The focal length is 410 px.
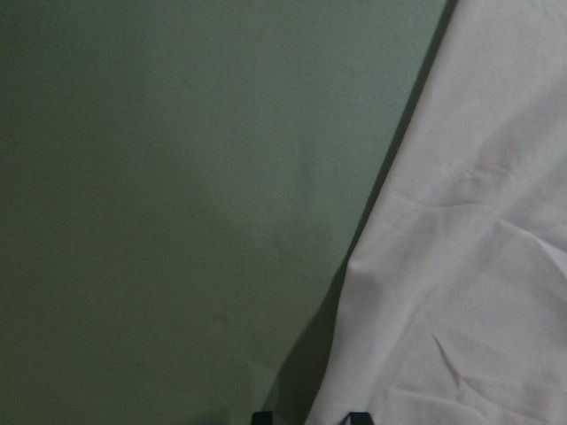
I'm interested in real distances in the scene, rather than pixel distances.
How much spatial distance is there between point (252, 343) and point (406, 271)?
0.07m

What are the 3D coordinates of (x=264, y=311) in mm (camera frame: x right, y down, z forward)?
(-8, 40, 170)

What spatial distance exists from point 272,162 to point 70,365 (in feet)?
0.36

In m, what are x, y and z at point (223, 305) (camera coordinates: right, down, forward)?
(-0.024, 0.037, 0.167)

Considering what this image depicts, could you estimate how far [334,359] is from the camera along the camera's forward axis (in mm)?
165

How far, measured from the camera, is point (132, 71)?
6.36 inches

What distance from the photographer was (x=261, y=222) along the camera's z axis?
6.70 inches

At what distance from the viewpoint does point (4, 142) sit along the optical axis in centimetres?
15.2

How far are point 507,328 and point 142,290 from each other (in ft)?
0.53

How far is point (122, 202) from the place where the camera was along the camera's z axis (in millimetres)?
160

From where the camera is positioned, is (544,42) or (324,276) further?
(544,42)

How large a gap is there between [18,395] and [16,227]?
0.205 feet

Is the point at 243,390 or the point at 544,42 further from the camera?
the point at 544,42

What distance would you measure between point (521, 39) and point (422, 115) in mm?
66

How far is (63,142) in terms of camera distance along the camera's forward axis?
156 mm

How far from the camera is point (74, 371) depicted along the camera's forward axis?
0.510 ft

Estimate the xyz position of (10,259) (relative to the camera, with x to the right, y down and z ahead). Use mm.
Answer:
(-101, 17, 152)

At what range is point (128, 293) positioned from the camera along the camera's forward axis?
160mm

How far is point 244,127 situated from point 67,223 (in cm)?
7.7

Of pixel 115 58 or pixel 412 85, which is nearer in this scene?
pixel 115 58

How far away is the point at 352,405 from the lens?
0.16 metres
